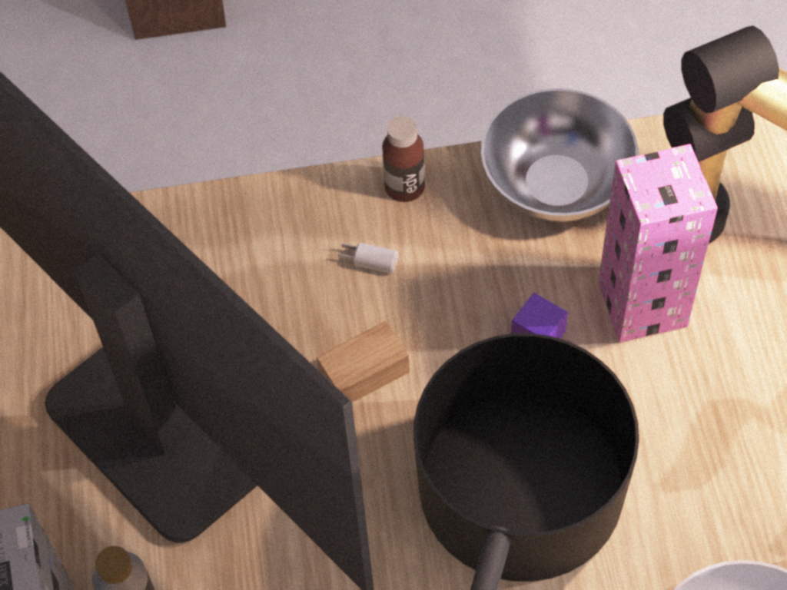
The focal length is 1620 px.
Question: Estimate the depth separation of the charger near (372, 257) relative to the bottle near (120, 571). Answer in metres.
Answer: 0.26m

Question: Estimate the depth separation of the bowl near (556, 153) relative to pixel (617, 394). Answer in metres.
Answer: 0.25m

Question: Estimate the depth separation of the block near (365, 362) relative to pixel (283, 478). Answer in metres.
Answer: 0.21m

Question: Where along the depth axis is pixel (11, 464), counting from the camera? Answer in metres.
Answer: 1.56m

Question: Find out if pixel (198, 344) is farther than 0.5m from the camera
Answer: Yes

